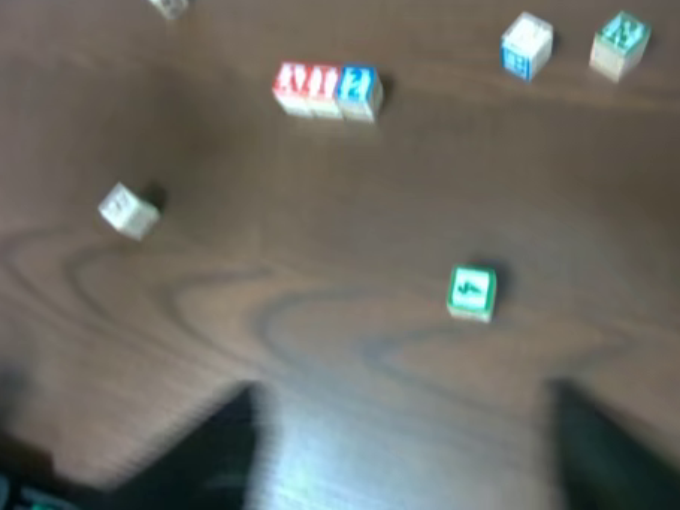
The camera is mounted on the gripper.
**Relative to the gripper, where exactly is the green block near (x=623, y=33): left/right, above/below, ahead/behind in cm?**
16.9 to the right, 6.1 up, 32.9 forward

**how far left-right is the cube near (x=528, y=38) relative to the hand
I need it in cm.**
10.0 to the right

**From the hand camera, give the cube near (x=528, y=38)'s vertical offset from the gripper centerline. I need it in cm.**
5.6 up

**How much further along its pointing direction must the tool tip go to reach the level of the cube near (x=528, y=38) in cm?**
34.5

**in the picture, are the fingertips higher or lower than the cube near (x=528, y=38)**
lower

